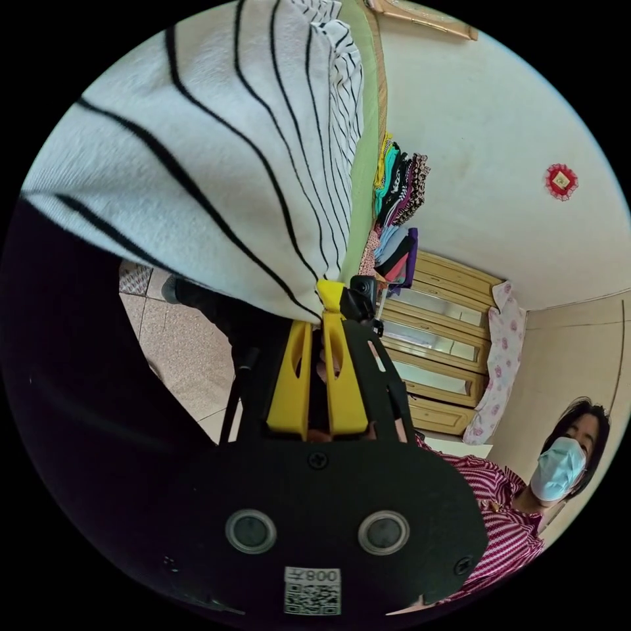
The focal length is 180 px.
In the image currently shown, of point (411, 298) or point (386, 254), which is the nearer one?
point (386, 254)

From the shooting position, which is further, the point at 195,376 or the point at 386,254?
the point at 386,254

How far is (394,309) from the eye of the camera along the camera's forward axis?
1698mm

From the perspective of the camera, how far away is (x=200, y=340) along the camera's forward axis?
68.8 cm

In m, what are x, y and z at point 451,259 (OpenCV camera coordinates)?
(1.383, -0.641, 1.571)

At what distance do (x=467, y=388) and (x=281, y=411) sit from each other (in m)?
2.156

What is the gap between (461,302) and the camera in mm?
1506

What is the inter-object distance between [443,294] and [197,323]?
195.7 centimetres

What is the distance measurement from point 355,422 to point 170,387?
33.56 inches

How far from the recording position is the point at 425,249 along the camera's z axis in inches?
63.68

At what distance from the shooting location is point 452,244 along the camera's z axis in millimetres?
1339

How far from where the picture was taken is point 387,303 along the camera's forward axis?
1.713 m

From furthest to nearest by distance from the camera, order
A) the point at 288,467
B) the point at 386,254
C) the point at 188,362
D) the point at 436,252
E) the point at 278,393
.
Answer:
the point at 436,252 → the point at 386,254 → the point at 188,362 → the point at 278,393 → the point at 288,467

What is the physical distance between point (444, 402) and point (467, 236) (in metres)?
1.531

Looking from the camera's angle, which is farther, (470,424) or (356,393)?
(470,424)

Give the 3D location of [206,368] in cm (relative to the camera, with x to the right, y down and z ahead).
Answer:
(-53.1, 22.5, 76.8)

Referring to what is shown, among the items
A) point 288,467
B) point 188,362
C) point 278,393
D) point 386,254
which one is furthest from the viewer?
point 386,254

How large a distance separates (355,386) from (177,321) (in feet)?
2.358

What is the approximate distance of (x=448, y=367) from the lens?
152.2 centimetres

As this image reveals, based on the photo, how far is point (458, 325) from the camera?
1.522m

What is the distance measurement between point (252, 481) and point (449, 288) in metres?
2.029

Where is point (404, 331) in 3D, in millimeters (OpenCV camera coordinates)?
(836, 103, 1681)

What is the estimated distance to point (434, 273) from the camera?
1.586 meters
